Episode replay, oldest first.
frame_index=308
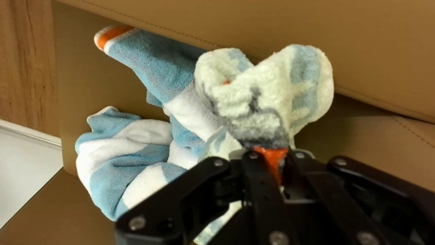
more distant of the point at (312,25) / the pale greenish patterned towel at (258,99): point at (312,25)
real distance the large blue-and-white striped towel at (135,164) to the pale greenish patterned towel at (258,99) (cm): 41
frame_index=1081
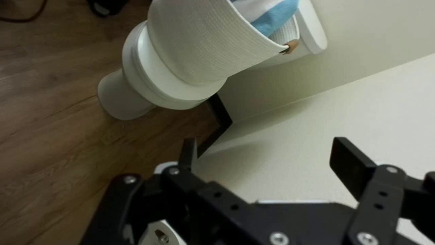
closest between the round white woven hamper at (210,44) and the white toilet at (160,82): round white woven hamper
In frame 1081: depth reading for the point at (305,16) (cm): 98
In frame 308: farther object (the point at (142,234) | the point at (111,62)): point at (111,62)
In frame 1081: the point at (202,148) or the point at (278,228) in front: point at (278,228)
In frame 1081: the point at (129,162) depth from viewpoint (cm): 111
